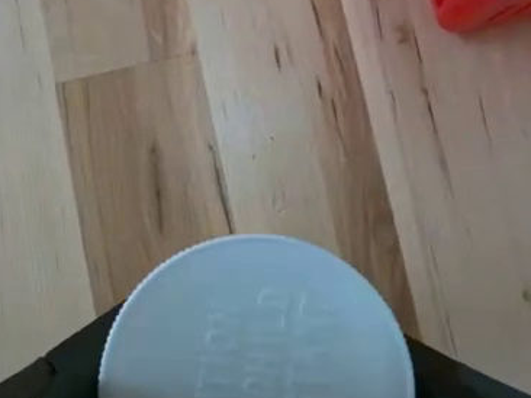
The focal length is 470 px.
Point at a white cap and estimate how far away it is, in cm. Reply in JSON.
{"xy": [257, 384], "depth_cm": 6.7}
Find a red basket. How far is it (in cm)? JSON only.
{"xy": [476, 2], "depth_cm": 11.8}
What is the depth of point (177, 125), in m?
0.14
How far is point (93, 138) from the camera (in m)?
0.14
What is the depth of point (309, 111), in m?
0.14
